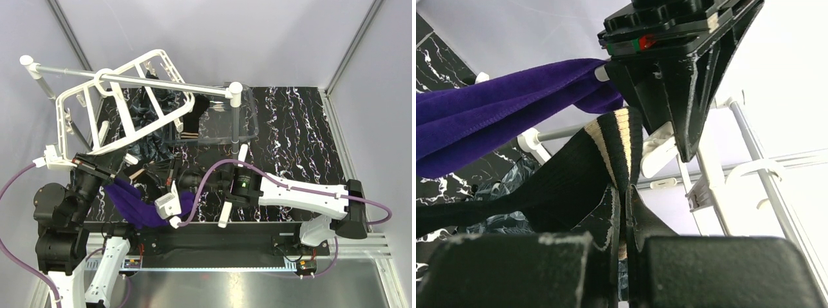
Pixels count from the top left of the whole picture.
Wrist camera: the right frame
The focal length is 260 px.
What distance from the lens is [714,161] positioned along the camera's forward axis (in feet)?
0.622

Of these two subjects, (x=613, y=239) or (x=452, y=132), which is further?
(x=452, y=132)

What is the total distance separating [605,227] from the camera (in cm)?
8.3

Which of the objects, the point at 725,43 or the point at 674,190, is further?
the point at 674,190

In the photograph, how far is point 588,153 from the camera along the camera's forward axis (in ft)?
0.462

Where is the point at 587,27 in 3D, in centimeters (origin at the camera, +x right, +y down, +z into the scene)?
(-6.8, -25.1, 51.1)

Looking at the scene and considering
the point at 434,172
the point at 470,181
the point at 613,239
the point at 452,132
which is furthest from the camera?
the point at 470,181

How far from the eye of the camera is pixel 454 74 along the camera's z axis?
499 mm

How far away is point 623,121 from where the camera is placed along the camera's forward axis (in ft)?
0.446

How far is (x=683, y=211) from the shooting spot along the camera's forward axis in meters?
0.839

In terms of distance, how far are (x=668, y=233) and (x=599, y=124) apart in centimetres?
7.3

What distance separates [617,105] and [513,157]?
42.8cm

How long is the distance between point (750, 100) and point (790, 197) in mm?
374

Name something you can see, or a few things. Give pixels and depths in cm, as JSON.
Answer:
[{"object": "black sock", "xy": [613, 143], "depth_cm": 13.4}]

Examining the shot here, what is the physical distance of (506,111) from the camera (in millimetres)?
235

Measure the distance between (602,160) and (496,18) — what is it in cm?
51.1

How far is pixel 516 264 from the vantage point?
0.104ft

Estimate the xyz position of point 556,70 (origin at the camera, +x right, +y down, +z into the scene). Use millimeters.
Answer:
(-59, -76, 236)
